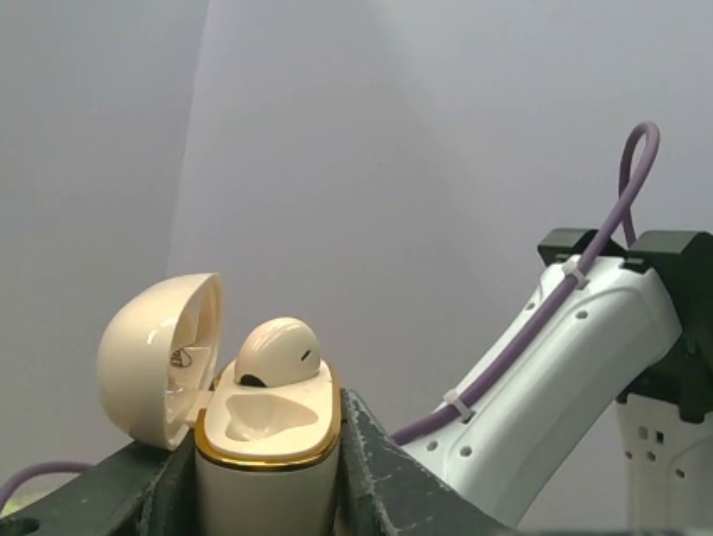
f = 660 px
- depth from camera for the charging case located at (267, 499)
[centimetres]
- About 10.2cm from the camera.
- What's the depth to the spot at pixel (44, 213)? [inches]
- Depth: 32.6in.
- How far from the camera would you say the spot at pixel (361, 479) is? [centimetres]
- Around 9.4cm.
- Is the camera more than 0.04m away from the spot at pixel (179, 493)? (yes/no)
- yes
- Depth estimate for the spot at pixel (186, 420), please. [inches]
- About 4.3in.
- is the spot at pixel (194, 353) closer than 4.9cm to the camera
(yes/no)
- no
